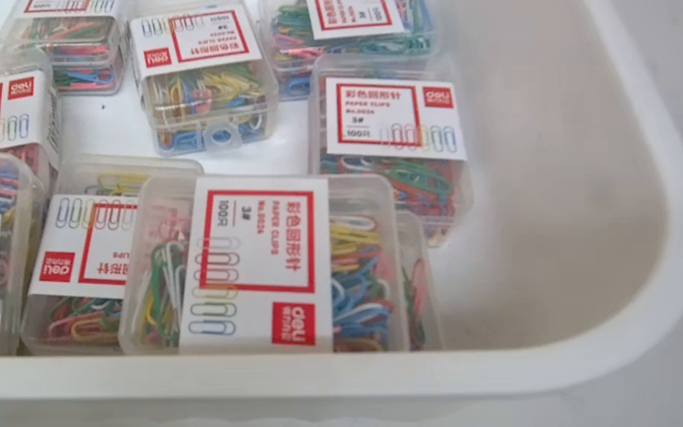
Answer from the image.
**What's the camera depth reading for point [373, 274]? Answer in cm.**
13.2 centimeters

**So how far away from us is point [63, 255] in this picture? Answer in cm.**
13.6 centimeters

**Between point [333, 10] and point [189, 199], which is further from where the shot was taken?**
point [333, 10]

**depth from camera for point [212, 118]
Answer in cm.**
19.3 centimeters

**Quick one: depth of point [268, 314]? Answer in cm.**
11.6 centimeters

